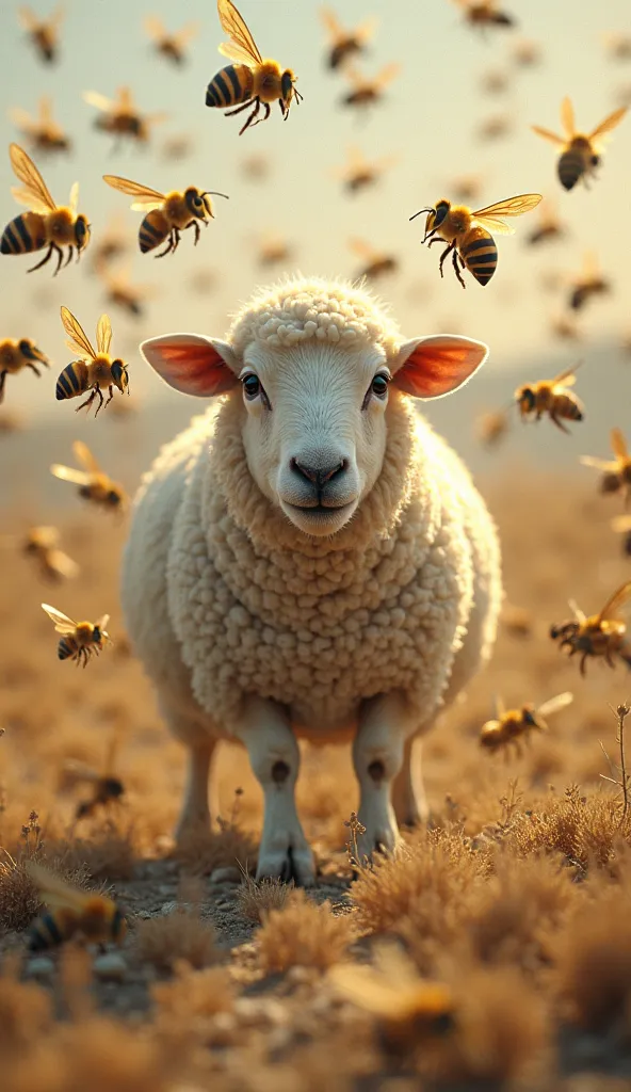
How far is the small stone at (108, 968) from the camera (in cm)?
307.0
